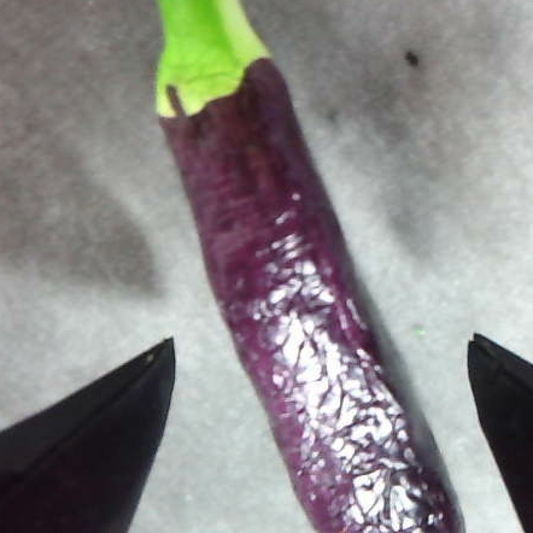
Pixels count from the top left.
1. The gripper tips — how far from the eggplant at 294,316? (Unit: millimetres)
About 14 millimetres.
